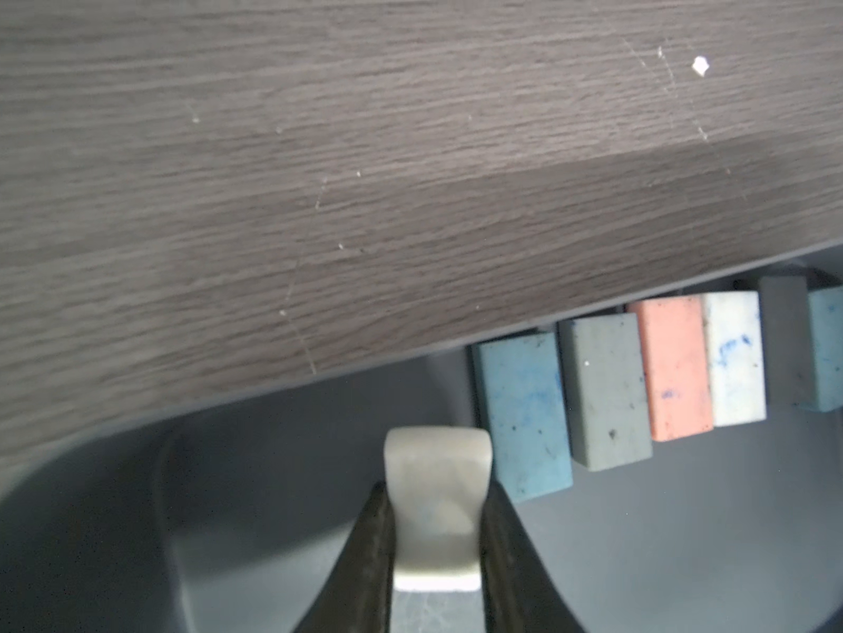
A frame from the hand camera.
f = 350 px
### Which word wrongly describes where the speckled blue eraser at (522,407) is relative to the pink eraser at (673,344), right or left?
right

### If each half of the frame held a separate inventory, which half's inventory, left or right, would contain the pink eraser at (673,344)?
right

